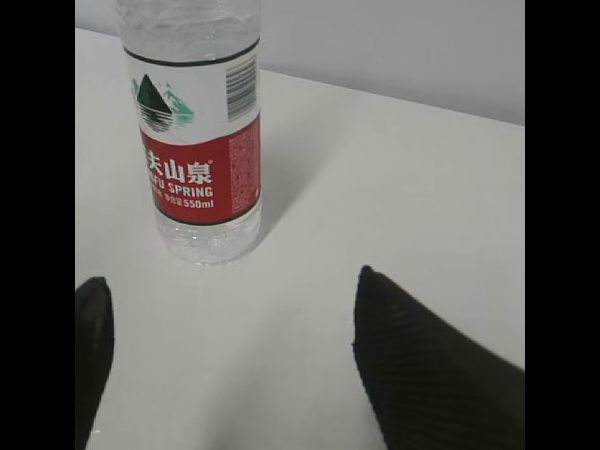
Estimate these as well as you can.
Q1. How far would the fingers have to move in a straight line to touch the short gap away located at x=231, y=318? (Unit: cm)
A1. Roughly 13.0 centimetres.

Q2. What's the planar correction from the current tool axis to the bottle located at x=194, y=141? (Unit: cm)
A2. About 1.7 centimetres left and 1.1 centimetres up.

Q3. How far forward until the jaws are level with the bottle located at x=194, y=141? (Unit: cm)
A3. Approximately 11.7 centimetres.

